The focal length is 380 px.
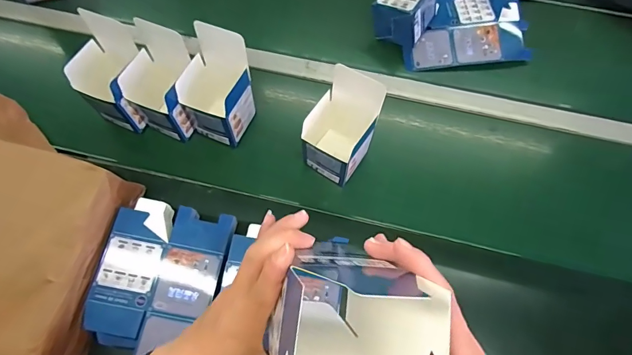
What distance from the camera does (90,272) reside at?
1.666 ft

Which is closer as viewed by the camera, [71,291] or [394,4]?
[71,291]

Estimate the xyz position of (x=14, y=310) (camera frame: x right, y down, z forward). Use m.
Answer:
(-0.365, 0.161, 0.463)

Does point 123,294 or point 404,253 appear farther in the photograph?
point 123,294

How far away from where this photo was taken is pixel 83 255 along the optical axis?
0.49 m

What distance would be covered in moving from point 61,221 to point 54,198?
33 mm

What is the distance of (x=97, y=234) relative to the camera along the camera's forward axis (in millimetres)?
511

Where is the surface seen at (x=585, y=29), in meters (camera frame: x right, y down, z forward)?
(0.575, -0.317, 0.819)

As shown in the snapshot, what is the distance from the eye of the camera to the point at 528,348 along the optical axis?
1.829ft

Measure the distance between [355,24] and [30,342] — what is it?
3.121 feet

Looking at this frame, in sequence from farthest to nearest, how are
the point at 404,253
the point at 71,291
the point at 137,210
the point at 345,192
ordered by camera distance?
the point at 345,192
the point at 137,210
the point at 71,291
the point at 404,253

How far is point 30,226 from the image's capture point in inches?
19.54

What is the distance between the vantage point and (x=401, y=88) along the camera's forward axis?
709mm

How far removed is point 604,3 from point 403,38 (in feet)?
1.35

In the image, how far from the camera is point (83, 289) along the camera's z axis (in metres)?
0.50

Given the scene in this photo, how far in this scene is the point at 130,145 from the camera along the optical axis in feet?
2.67

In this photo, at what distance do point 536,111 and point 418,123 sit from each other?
7.88 inches

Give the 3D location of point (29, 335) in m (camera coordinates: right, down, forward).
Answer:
(-0.342, 0.188, 0.456)

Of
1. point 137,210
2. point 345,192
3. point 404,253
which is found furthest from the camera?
point 345,192

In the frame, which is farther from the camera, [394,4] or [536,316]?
[394,4]

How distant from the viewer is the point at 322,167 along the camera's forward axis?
0.63m

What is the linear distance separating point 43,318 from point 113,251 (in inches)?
4.20

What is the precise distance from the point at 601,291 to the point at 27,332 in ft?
2.51
